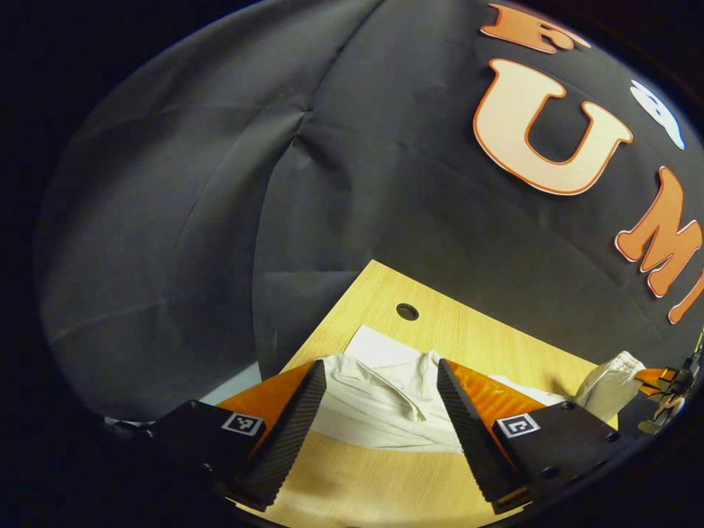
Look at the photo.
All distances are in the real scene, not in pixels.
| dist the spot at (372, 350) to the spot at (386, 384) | 9.4cm. |
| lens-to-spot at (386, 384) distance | 30.7cm. |
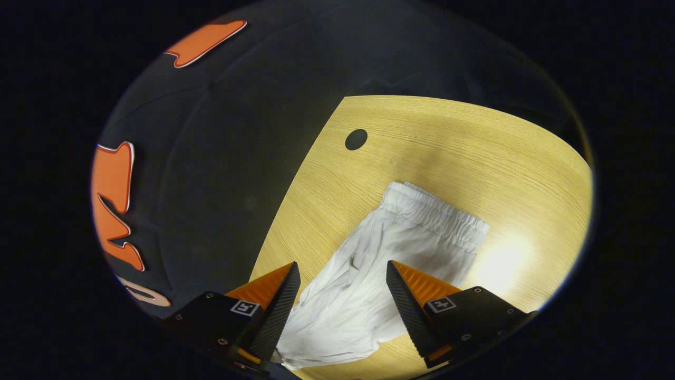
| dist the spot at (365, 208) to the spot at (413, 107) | 24.2cm. |
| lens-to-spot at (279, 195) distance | 42.7cm. |
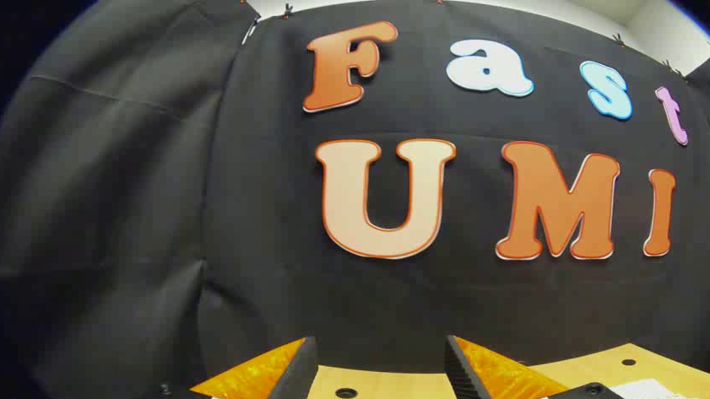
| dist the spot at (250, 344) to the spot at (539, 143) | 99.4cm. |
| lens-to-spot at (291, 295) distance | 64.1cm. |
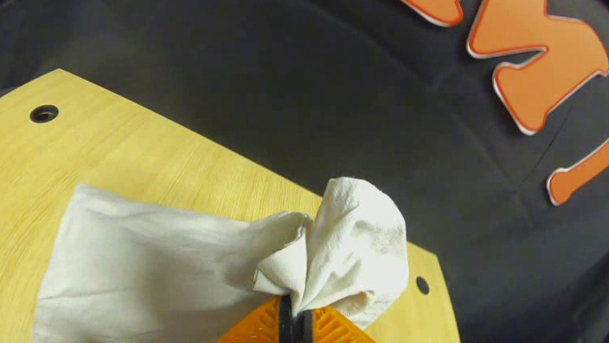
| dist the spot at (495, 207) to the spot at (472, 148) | 19.6cm. |
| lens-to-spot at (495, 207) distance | 41.6cm. |
